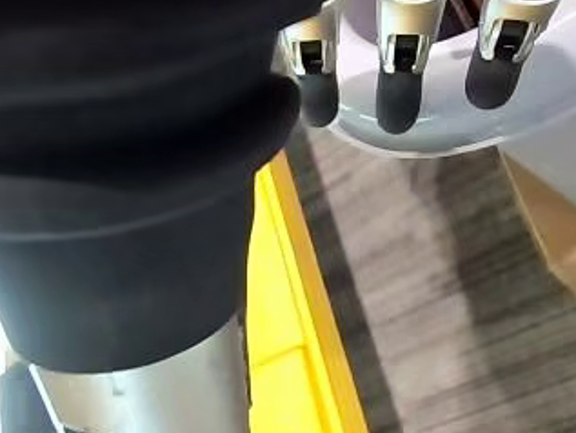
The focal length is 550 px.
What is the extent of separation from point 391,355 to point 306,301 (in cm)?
19.7

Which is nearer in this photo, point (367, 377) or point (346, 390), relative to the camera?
point (346, 390)

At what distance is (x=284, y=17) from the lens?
2.27 inches

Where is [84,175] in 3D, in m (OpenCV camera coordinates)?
(-0.019, -0.004, 0.053)

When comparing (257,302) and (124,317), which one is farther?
(257,302)

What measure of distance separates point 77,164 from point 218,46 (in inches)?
0.68

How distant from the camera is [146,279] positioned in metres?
0.062

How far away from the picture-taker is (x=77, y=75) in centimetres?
4.8

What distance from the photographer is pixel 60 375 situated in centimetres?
6.8

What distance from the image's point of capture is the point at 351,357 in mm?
687

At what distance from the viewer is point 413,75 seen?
0.151 m

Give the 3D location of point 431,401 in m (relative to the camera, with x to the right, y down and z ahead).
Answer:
(0.165, 0.212, 0.618)

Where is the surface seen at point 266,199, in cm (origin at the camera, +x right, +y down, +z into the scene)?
(-2.2, -1.7, 56.3)

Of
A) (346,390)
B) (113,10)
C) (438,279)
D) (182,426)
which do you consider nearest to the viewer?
(113,10)

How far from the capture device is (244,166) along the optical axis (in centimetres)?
6.1

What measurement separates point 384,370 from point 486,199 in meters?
0.239

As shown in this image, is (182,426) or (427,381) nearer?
(182,426)

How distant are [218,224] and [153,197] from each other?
0.011m

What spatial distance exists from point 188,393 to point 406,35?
4.09 inches

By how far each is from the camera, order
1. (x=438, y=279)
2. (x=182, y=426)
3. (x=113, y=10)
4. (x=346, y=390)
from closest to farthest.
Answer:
1. (x=113, y=10)
2. (x=182, y=426)
3. (x=346, y=390)
4. (x=438, y=279)

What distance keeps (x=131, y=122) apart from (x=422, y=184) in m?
0.670

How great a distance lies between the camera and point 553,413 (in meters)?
0.545

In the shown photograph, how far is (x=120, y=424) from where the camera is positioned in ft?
0.239
